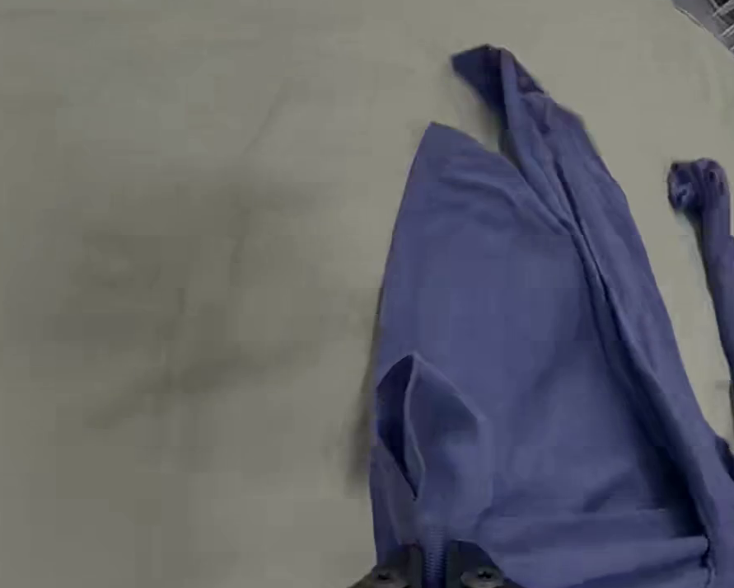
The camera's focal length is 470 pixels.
camera-to-pixel column 729, row 73 distance: 31.0 inches.
straight-line distance pixel column 581, row 116 to pixel column 288, row 199: 12.4 inches.
3D dist pixel column 729, row 73 to pixel column 306, row 374: 45.7 inches.
depth of pixel column 274, row 172: 10.6 inches.
pixel column 141, row 300 depth estimate: 8.4 inches.
greater camera distance (pixel column 371, row 208, pixel column 306, row 374): Pixel column 371, row 208.
3D distance between pixel column 371, row 208 and pixel column 274, row 172: 2.4 inches.
pixel column 288, row 199 camera range: 10.4 inches.
